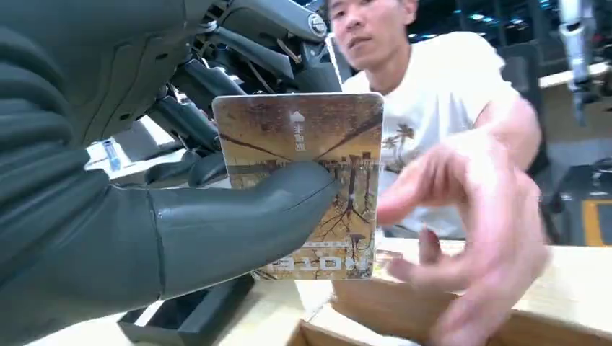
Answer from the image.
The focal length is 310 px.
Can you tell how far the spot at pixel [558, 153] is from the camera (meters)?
about 2.349 m
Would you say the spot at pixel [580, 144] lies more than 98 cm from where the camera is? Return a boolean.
true
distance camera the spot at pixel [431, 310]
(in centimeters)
about 17.2 cm
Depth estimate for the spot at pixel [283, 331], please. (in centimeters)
about 37.7 cm
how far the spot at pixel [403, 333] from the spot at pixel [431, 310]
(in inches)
about 1.2 in
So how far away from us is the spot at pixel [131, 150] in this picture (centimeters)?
about 78.1 cm
